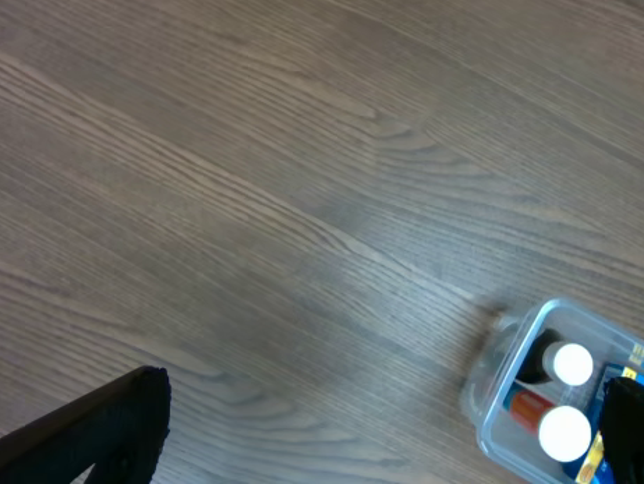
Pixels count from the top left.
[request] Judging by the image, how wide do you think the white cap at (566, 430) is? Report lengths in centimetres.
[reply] approx. 3.3 cm
